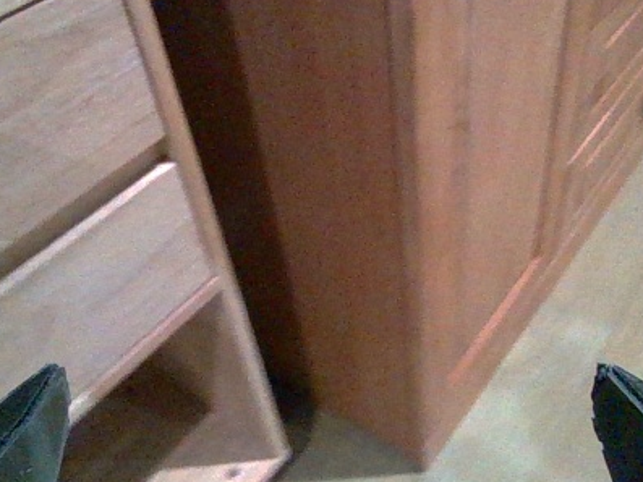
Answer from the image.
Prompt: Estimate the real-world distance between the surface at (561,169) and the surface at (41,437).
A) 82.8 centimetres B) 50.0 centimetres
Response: A

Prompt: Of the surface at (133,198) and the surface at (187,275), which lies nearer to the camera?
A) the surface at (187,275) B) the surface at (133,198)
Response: B

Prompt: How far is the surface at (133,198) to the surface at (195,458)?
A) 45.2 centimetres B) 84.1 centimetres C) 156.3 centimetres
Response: A

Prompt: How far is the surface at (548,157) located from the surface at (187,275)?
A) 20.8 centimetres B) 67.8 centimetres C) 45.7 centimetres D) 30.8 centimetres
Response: C

